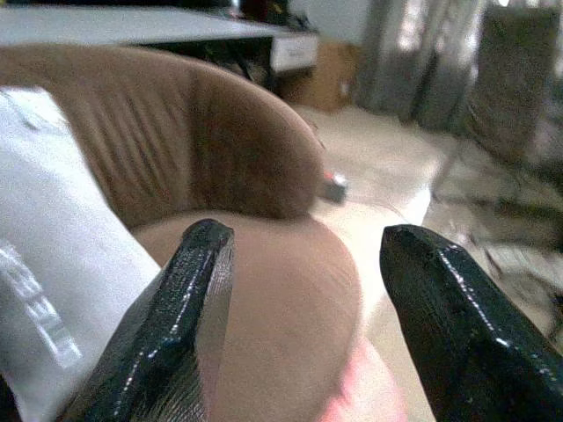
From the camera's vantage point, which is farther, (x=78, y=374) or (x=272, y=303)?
(x=272, y=303)

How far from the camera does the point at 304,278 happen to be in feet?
2.131

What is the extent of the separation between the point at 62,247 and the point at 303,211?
0.525m

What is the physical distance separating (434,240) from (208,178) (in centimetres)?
76.3

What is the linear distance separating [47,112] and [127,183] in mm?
230

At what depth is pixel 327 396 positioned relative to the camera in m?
0.510

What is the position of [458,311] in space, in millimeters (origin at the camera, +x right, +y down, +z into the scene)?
(33, 19, 66)

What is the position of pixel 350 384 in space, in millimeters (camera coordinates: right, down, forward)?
(105, 272, 544)

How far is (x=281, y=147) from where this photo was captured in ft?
2.583

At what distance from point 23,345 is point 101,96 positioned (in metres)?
0.477

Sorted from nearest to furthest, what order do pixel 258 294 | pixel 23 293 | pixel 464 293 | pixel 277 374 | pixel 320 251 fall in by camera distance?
pixel 464 293 → pixel 23 293 → pixel 277 374 → pixel 258 294 → pixel 320 251

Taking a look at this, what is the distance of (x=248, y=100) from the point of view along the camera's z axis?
2.580 ft

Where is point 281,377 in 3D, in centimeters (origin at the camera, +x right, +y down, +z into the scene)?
(-0.1, 23.3, 48.5)

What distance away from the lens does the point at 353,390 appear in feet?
1.758

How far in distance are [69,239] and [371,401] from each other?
1.563 ft

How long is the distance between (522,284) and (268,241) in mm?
942

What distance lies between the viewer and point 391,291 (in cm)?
10.4

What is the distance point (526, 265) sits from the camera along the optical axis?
3.915 ft

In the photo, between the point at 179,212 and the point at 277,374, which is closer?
the point at 277,374

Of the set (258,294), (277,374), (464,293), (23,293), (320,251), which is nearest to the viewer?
(464,293)

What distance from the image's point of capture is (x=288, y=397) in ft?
1.538

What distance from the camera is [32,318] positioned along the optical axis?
1.304ft

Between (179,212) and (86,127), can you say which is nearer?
(86,127)
